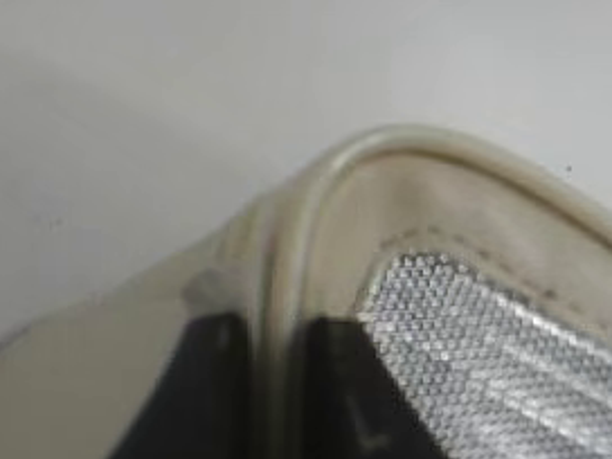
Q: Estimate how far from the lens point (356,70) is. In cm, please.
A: 28.8 centimetres
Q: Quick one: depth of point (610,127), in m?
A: 0.317 metres
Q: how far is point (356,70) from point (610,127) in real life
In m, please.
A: 0.079 metres
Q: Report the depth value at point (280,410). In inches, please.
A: 4.4 inches
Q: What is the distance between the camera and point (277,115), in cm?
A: 27.6 centimetres
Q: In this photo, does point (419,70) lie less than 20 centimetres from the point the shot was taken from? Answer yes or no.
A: no
